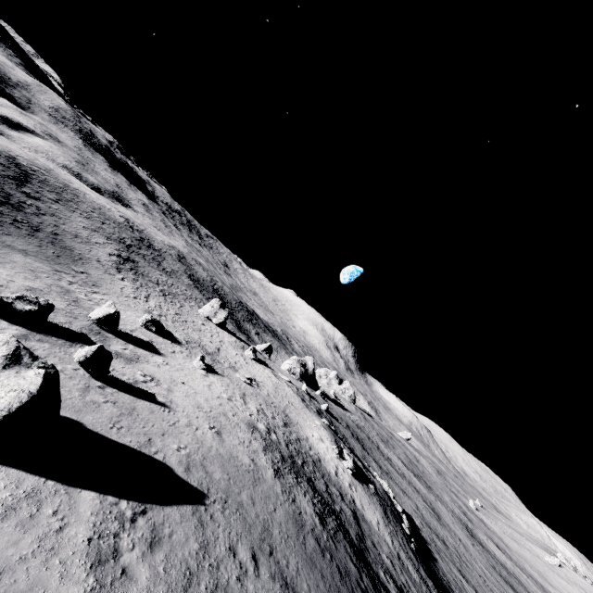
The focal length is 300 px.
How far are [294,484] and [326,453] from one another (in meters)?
13.6

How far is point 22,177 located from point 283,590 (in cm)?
6285

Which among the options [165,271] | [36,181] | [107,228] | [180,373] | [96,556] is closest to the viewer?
[96,556]

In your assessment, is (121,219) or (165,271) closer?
(165,271)

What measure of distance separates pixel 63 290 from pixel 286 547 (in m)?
30.1

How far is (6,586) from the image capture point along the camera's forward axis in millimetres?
5730

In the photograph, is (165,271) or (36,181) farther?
(165,271)

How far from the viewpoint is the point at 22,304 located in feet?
55.7

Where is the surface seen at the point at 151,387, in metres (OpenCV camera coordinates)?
(-8.96, 5.64, 18.31)

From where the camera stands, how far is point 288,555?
12.3m

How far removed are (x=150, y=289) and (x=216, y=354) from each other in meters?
19.7

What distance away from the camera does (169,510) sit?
1000cm

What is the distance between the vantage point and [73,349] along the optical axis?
56.9 ft

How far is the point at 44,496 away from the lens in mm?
7723

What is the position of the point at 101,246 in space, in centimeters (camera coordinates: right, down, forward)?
(-3336, -864, 5072)

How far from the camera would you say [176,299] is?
5750cm

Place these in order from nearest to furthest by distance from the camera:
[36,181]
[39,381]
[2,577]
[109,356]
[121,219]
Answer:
1. [2,577]
2. [39,381]
3. [109,356]
4. [36,181]
5. [121,219]

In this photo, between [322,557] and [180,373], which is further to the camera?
[180,373]

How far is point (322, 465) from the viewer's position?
28250 mm

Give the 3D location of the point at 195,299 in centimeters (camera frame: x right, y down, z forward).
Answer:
(-2403, 78, 7088)

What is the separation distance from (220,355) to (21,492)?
35.8 m

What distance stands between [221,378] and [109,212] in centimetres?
6074

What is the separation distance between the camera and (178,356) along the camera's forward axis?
30.9 m
